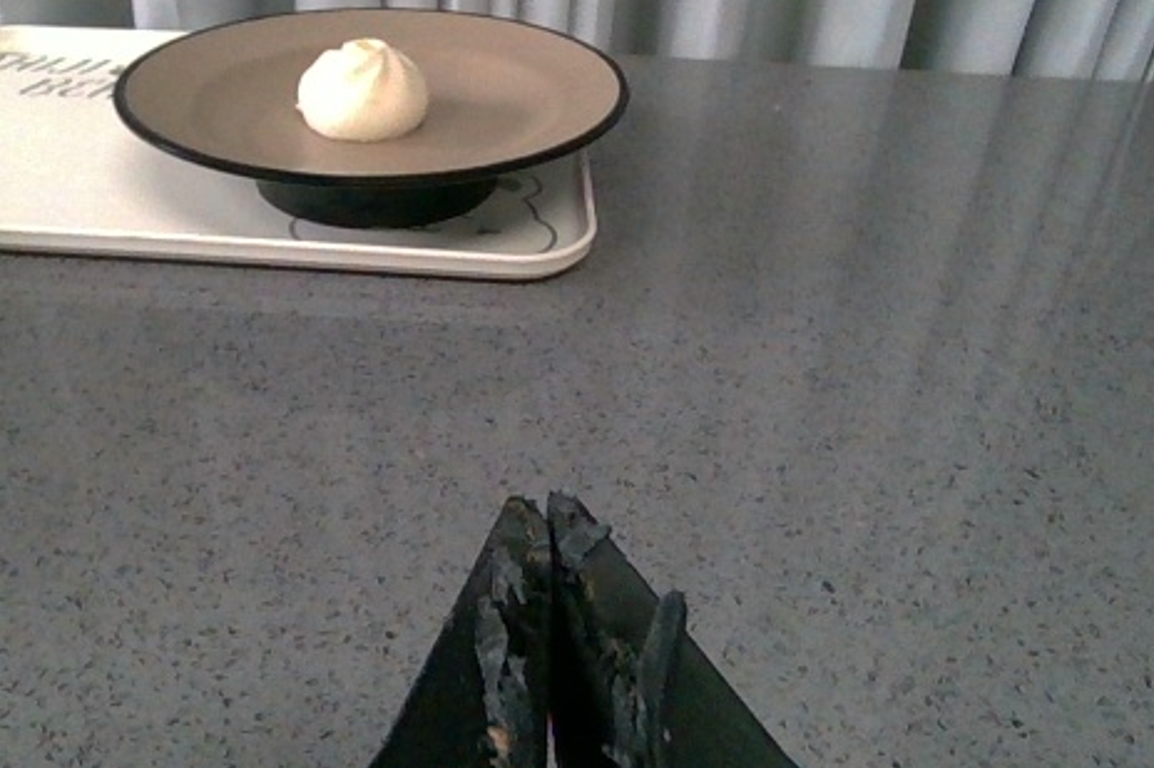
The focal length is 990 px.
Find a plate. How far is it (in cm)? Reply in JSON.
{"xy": [523, 95], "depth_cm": 47.6}
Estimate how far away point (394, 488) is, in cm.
28.7
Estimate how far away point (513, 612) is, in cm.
7.9
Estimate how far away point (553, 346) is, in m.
0.35
